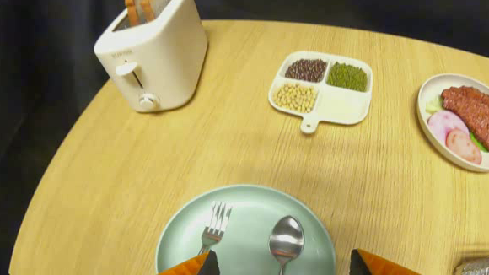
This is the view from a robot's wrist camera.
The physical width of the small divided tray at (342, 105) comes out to 0.174 meters.
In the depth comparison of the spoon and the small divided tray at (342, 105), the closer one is the spoon.
